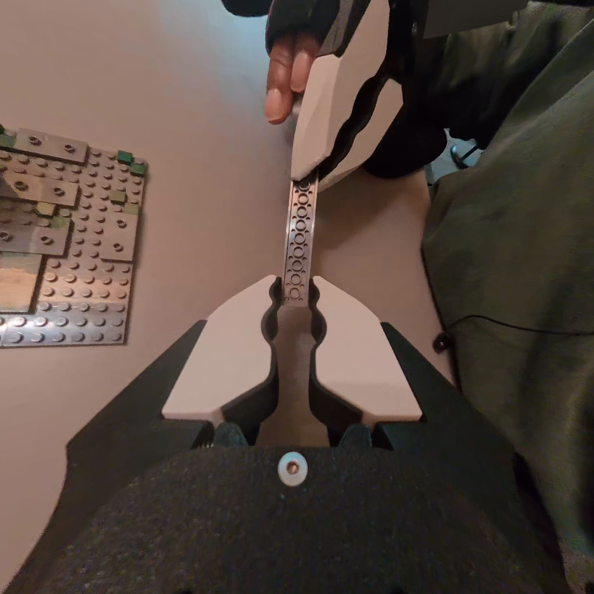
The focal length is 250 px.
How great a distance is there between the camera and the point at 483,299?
0.20 m

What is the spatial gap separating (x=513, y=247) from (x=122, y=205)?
0.28 meters

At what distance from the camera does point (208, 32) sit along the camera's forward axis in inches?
9.57

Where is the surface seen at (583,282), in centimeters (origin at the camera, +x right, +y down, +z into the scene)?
(18.0, -0.9, 15.6)

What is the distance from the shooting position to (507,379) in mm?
184

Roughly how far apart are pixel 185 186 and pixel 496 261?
0.25m

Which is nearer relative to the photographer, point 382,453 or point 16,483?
point 382,453

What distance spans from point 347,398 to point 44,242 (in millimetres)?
174

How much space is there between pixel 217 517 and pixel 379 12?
0.20 meters

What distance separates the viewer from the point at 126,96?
0.619 ft

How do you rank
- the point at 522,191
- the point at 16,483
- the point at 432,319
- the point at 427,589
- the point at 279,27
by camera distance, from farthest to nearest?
the point at 432,319, the point at 522,191, the point at 279,27, the point at 16,483, the point at 427,589

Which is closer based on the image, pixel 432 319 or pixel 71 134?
pixel 71 134

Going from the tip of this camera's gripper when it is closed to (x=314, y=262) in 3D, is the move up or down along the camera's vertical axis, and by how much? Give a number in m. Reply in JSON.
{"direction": "up", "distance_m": 0.020}

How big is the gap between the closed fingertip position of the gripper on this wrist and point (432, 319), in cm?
16.5

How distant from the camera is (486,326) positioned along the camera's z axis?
0.20 metres

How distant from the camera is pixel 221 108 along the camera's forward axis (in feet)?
0.72

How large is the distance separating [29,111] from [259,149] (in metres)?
0.15

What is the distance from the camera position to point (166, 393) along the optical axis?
0.220 feet

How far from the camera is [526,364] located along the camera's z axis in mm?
175

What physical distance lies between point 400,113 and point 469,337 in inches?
7.02

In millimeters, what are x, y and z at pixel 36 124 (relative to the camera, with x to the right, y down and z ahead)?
(-165, -109, 158)

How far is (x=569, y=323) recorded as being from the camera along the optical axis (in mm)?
158

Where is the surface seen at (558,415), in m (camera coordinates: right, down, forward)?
(0.168, 0.076, 0.160)

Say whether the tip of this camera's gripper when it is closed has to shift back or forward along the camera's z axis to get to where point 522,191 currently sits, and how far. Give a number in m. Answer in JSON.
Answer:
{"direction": "forward", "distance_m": 0.045}

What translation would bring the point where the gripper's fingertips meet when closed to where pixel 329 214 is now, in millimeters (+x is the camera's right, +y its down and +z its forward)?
(31, -67, 87)

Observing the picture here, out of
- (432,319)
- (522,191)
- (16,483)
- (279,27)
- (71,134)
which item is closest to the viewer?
(16,483)

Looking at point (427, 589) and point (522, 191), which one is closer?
point (427, 589)
